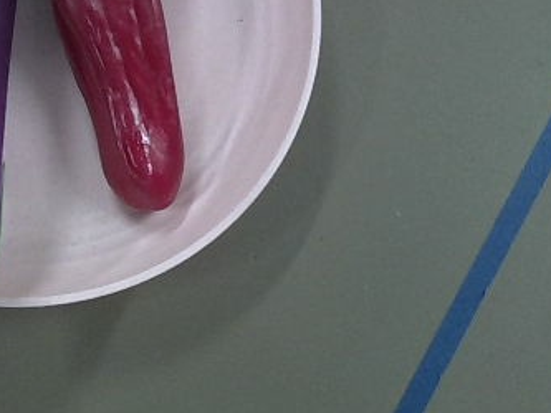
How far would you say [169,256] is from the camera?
0.816ft

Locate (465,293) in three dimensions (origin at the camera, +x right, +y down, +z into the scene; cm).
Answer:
(7.3, 3.3, 29.8)

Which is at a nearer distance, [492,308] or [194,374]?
[194,374]

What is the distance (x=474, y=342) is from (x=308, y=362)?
0.212ft

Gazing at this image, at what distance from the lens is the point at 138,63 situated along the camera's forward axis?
0.25m

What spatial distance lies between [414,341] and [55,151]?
5.91 inches

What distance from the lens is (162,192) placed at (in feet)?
0.84

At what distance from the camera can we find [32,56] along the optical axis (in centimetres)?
27.1

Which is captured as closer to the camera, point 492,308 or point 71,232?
point 71,232

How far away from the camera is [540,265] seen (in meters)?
0.30

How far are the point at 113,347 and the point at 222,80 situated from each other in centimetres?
10.5

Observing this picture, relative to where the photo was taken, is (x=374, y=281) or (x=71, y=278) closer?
(x=71, y=278)

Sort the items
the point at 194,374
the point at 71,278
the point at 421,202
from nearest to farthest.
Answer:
the point at 71,278
the point at 194,374
the point at 421,202

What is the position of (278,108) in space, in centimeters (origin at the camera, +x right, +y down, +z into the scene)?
(0.1, -3.4, 26.9)

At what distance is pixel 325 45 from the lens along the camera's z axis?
0.974 feet

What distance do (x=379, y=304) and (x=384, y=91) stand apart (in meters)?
0.08

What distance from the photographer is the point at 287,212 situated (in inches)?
11.34

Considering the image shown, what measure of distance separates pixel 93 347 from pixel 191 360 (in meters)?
0.04

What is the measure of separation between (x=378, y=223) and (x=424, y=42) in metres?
0.07

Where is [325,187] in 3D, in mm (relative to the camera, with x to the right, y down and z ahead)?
(19, -7, 292)

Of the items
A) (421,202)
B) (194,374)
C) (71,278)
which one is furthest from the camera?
(421,202)

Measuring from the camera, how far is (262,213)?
11.28 inches

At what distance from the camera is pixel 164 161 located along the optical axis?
25.4cm
